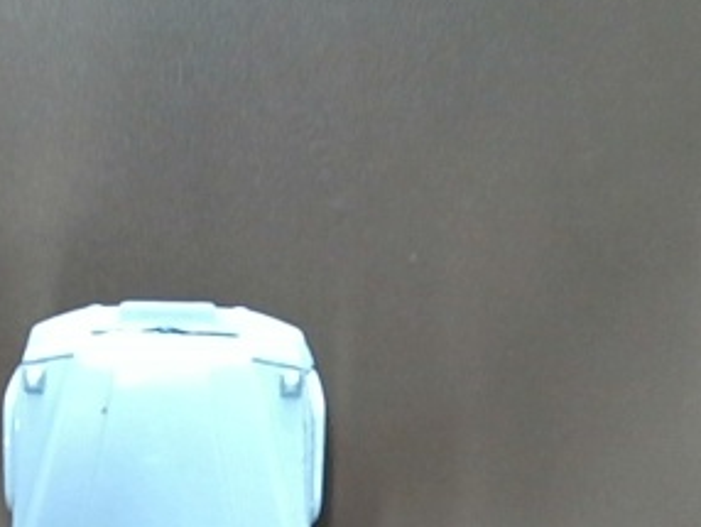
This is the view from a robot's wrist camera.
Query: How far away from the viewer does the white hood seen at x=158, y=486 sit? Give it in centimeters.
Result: ~13.9 cm
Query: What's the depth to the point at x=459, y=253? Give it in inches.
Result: ~6.9 in
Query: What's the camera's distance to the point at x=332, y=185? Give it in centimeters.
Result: ~17.2 cm
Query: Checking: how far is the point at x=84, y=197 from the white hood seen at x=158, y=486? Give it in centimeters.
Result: ~5.7 cm
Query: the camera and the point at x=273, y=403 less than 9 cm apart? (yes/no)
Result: no
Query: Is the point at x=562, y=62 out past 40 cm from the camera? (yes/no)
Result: no
